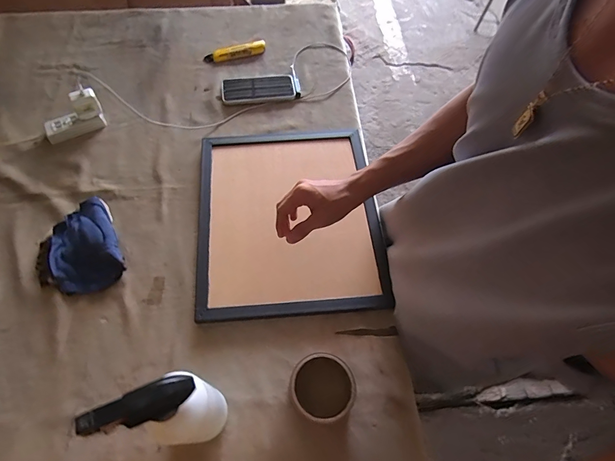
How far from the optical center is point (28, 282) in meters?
0.55

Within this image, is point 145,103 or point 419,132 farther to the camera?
point 145,103

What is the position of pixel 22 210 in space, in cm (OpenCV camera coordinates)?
(-52.2, -3.7, 61.3)

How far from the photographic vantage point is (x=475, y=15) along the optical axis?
2.33 m

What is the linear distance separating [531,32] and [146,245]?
57.7 cm

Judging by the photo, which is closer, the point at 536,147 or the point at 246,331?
the point at 536,147

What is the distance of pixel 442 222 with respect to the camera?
31.0 cm

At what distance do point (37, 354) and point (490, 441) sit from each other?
4.478 ft

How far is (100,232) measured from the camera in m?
0.57

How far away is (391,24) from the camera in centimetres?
224.7

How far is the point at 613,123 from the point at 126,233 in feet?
2.08

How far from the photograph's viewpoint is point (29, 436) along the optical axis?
45.0 centimetres

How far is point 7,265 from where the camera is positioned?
1.835ft

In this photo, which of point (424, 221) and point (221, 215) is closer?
point (424, 221)

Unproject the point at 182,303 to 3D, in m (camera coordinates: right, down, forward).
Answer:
(-0.201, 0.116, 0.548)

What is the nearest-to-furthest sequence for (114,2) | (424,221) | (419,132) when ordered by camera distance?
(424,221) → (419,132) → (114,2)

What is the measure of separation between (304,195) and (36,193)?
0.52 m

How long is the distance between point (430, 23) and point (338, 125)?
80.82 inches

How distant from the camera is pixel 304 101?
778 mm

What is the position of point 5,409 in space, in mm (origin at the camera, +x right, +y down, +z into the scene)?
(-422, 250, 466)

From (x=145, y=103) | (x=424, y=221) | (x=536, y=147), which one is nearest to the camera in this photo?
(x=536, y=147)

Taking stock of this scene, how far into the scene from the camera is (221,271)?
0.56 meters

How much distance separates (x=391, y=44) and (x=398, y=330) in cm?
210.9
